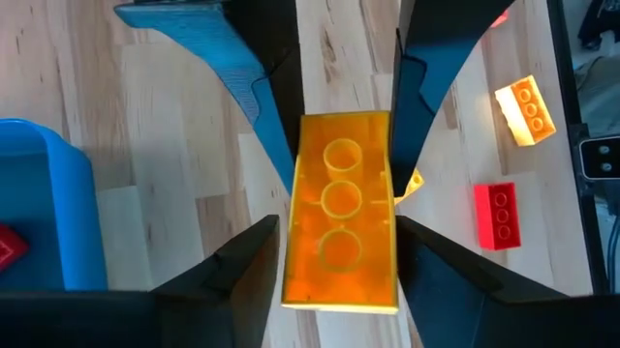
Operator: How far is the blue bin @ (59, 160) displaced sideways from the gripper fingers (centimetres)?
Robot: left: 17 centimeters
Operator: What's the along-axis gap between the gripper tips and the small orange block @ (519, 98) (centimetres)?
Robot: approximately 23 centimeters
Operator: does the gripper need to shift right to line up with the small orange block @ (519, 98)
Write 1 for yes and 0 for no.
Robot: 1
Operator: Is the gripper going to be short of the blue bin even after moving 20 centimeters in the direction it points? Write 1 for yes and 0 for no.
Robot: 0
Operator: Which direction along the image's vertical axis must the gripper shift to point at the small orange block @ (519, 98)?
Robot: up
